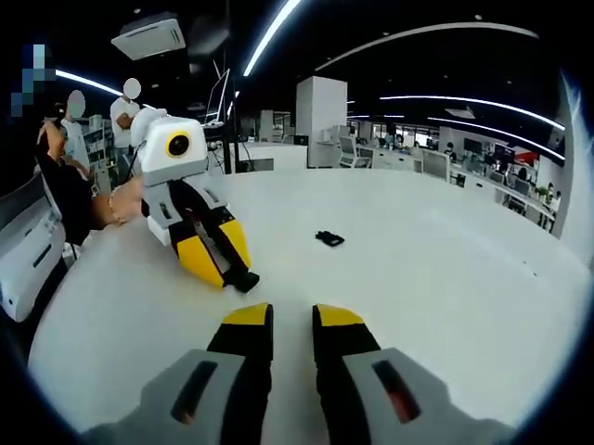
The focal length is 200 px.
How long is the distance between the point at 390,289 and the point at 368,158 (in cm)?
327.5

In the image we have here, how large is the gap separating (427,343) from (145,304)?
0.727 feet

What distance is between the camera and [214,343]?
0.070 metres

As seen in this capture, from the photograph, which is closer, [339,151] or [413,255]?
[413,255]

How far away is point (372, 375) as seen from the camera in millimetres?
46

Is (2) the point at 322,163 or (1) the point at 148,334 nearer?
(1) the point at 148,334

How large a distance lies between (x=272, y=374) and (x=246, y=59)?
469.8cm

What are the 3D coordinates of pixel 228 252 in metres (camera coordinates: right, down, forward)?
(-0.063, 0.028, 0.173)

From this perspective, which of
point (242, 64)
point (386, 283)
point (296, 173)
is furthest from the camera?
point (242, 64)

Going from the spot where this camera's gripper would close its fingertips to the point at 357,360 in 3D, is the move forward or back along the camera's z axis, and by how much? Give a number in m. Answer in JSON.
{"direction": "back", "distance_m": 0.073}

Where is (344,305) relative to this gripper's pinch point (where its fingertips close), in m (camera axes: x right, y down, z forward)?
(0.025, 0.009, 0.011)

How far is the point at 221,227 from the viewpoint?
0.173 metres

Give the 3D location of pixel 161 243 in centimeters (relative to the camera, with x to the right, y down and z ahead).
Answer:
(-17.6, 2.8, 20.8)

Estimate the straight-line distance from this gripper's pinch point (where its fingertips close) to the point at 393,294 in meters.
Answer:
0.073

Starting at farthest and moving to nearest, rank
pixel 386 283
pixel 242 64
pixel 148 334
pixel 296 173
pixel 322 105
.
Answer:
pixel 322 105 → pixel 242 64 → pixel 296 173 → pixel 386 283 → pixel 148 334

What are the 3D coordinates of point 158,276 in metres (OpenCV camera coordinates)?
(-0.137, 0.054, 0.153)

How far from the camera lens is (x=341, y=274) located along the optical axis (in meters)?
0.172

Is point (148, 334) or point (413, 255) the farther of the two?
point (413, 255)

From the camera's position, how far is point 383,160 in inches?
103.47

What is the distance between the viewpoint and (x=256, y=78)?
4089mm

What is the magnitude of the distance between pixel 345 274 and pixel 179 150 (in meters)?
0.200

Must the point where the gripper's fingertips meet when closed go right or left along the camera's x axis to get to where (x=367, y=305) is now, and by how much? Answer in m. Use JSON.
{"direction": "right", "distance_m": 0.043}

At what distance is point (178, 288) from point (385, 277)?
18.9 cm

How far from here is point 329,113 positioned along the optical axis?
4.234 metres

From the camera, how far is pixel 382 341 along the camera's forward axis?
0.342 ft

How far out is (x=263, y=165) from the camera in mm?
2067
